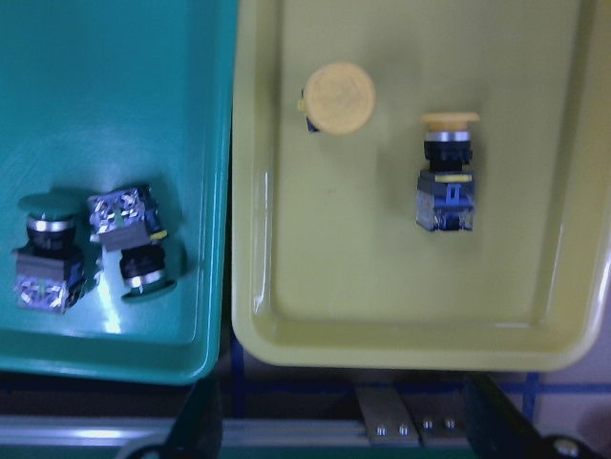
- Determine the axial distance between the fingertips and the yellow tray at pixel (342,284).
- 17.2 centimeters.
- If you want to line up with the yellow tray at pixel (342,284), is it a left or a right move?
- Right.
